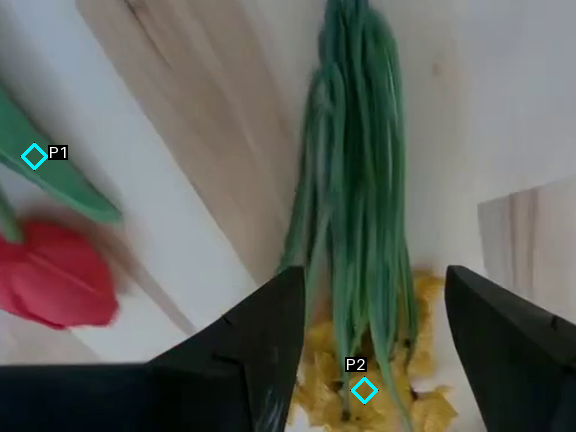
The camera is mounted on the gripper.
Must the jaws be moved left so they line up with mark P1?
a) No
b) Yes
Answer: b) Yes
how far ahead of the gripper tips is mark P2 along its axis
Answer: 1 inch
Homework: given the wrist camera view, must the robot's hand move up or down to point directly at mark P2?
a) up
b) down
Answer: b) down
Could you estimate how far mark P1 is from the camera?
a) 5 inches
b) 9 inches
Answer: a) 5 inches
